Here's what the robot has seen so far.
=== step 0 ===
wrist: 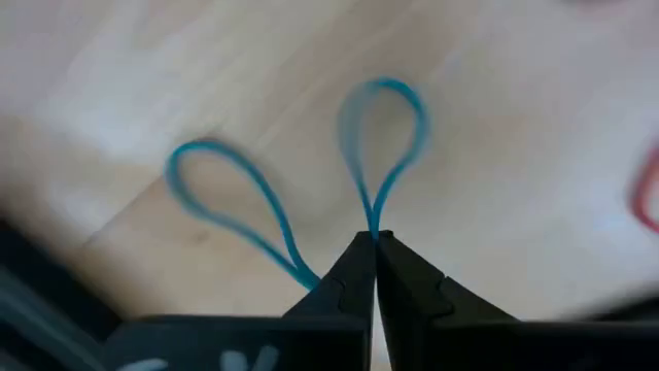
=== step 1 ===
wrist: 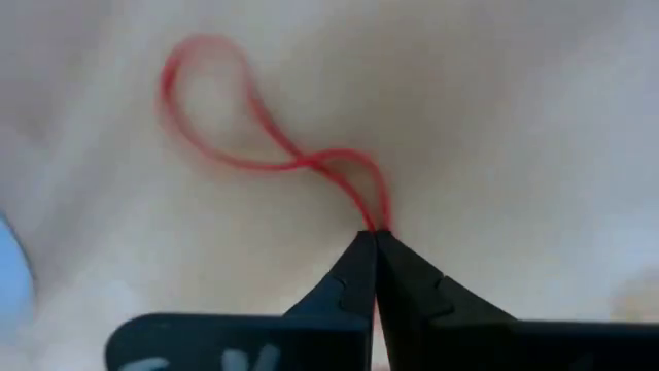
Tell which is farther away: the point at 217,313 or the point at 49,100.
point at 217,313
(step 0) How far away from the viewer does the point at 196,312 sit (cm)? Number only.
16.0
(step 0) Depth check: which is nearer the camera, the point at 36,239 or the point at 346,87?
point at 346,87
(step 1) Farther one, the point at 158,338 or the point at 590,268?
point at 590,268
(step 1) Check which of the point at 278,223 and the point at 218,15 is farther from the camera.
point at 278,223
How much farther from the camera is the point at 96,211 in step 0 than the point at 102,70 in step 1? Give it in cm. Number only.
3.6
